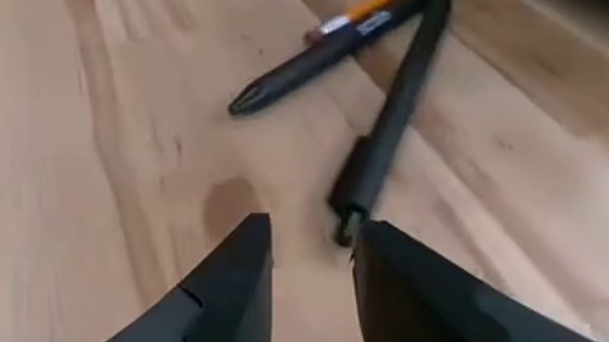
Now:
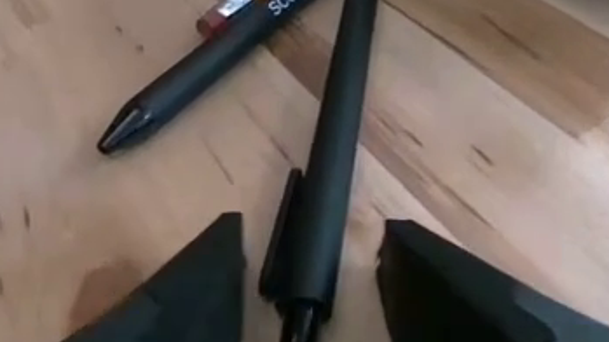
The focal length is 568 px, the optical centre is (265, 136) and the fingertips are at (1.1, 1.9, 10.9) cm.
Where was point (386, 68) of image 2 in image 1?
[442, 79]
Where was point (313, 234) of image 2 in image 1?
[366, 171]
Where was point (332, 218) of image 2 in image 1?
[380, 164]
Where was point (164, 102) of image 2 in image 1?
[276, 85]
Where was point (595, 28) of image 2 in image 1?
out of view
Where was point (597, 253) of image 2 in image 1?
[577, 211]
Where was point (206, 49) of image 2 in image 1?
[308, 55]
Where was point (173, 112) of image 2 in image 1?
[281, 93]
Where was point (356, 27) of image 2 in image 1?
[421, 49]
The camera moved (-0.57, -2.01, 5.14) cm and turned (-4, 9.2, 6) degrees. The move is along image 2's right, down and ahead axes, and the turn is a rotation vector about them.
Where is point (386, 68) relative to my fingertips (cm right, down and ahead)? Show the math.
In image 1: (442, 79)
Lens distortion: small
With the camera's turn undone = (442, 79) rotated by (4, -9.2, -6) degrees = (339, 28)
Shift in x = 339 - 386 = -47 px
Pixels from centre = 339 - 265 = 74 px
Depth = (focal length * move right - pixels from centre * move ahead) / shift = (568 * (-0.57) - 74 * 5.14) / (-47) = (-323.76 - 380.36) / (-47) = -704.12 / (-47) = 15.0 cm
Right of the camera = (x - centre x) * depth / focal length = (386 - 265) * 15.0 / 568 = 3.2 cm
Down from the camera = (y - centre y) * depth / focal length = (68 - 136) * 15.0 / 568 = -1.8 cm
Offset = (right, down, depth) - fingertips = (3.2, -1.8, 15.0) - (1.1, 1.9, 10.9) = (2.1, -3.7, 4.1) cm
Is that point where the fingertips would close? no
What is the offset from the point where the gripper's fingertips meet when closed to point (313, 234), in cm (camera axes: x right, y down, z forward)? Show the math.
In image 1: (366, 171)
Lens distortion: small
With the camera's turn undone = (366, 171) rotated by (4, -9.2, -6) degrees = (275, 125)
Shift in y = 125 - 234 = -109 px
Pixels from centre = 125 - 136 = -11 px
Depth = (focal length * move down - pixels from centre * move ahead) / shift = (568 * (-2.01) - (-11) * 5.14) / (-109) = (-1141.68 - (-56.54)) / (-109) = -1085.14 / (-109) = 10.0 cm
Right of the camera = (x - centre x) * depth / focal length = (313 - 265) * 10.0 / 568 = 0.8 cm
Down from the camera = (y - centre y) * depth / focal length = (234 - 136) * 10.0 / 568 = 1.7 cm
Offset = (right, down, depth) - fingertips = (0.8, 1.7, 10.0) - (1.1, 1.9, 10.9) = (-0.3, -0.2, -0.9) cm
Is that point where the fingertips would close? yes
